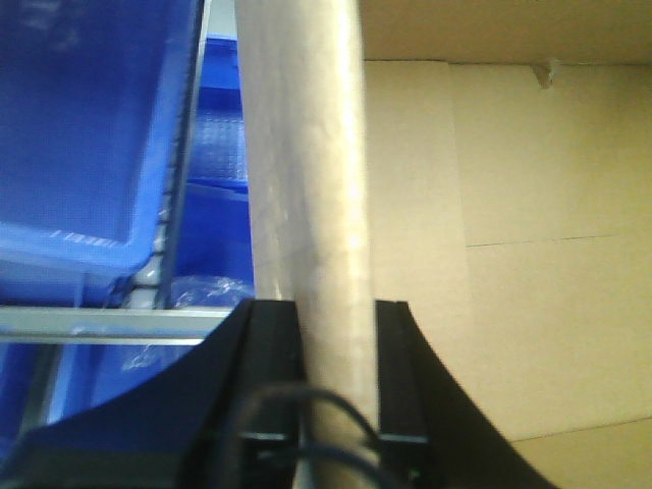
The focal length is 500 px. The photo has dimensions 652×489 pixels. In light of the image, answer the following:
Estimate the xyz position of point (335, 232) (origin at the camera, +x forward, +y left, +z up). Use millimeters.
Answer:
(89, -4, -2)

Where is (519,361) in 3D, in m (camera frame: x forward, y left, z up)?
(0.337, -0.136, -0.093)

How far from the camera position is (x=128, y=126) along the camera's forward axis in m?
0.55

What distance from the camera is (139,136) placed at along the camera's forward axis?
1.779ft

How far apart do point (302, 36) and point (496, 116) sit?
0.993 feet

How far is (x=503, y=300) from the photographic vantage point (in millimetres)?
343

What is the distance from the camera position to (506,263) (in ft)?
1.14

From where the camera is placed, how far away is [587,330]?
13.89 inches

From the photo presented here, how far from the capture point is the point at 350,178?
0.09 m

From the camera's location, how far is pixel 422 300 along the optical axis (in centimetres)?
32.9

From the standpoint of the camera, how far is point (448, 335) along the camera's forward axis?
33.1cm

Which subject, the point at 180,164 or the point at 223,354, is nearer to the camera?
the point at 223,354

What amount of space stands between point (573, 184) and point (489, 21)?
0.14m

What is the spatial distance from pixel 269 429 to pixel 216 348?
2.2 centimetres

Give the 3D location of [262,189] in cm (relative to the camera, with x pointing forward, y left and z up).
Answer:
(13.5, 1.4, 0.9)

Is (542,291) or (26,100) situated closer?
(542,291)

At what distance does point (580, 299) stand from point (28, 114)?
21.20 inches

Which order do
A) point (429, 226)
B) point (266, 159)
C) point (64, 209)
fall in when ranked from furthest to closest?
point (64, 209)
point (429, 226)
point (266, 159)

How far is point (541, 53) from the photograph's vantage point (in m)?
0.36

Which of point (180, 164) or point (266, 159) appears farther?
point (180, 164)

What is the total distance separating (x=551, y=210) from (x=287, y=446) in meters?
0.34

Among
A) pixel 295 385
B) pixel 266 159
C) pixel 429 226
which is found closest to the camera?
pixel 295 385

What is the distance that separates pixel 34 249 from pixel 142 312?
0.14 metres
